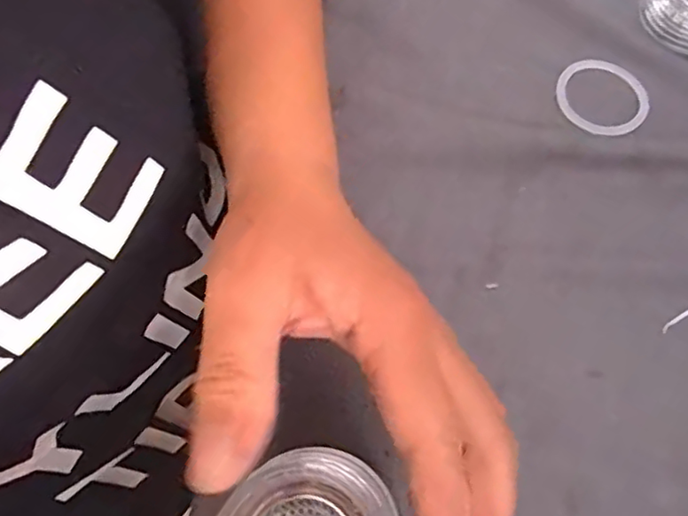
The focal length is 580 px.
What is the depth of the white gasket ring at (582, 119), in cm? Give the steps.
Edge pixels: (554, 98), (649, 98)
Real span: about 5.7 cm
Span in the image = 649 - 554 = 95 px
Depth = focal length * real span / span in the image = 580 * 5.7 / 95 = 34.8 cm
